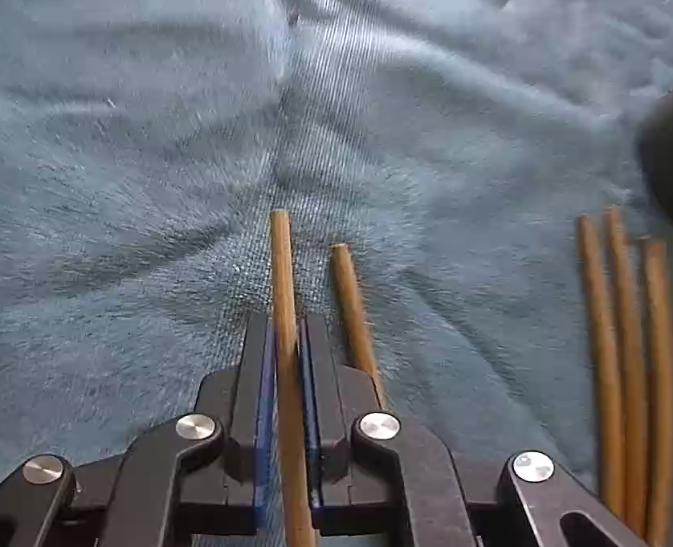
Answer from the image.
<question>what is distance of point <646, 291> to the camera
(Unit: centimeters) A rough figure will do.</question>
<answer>Roughly 19 cm.</answer>
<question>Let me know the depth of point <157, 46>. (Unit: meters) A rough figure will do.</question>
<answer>Roughly 0.16 m.</answer>
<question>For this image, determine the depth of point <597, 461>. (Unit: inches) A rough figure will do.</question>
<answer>Roughly 6 in.</answer>
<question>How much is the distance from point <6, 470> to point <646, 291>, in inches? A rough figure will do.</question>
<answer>Roughly 10 in.</answer>
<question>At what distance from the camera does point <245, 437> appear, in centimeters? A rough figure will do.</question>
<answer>Roughly 8 cm.</answer>
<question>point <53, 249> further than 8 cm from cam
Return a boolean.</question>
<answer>True</answer>
